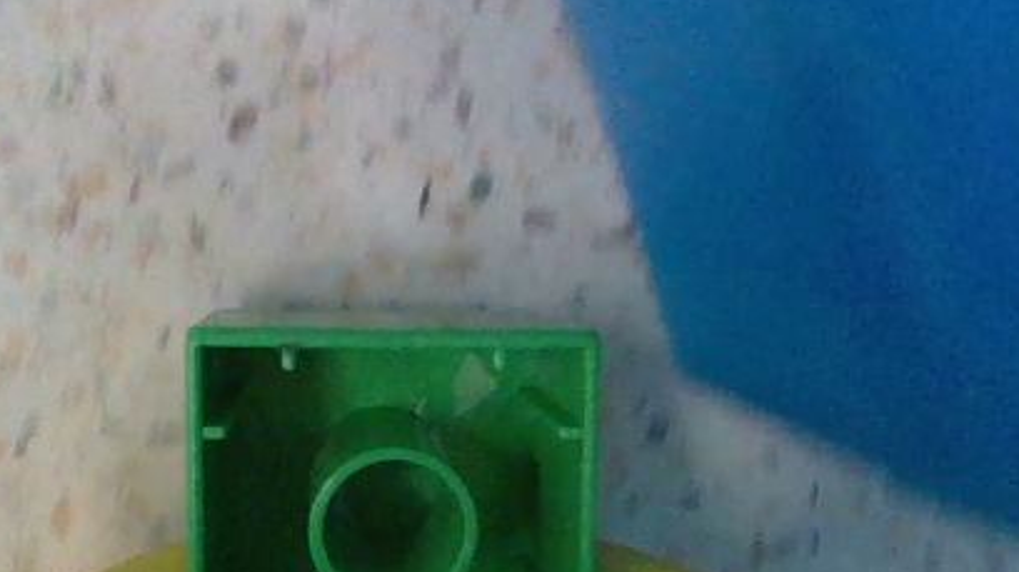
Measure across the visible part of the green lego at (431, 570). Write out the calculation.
Actual size ~ 3.1 cm
Endpoints: (191, 570), (590, 570)
Apparent size = 590 - 191 = 399 px
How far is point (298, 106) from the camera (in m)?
0.095
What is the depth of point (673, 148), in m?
0.099
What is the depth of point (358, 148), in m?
0.096
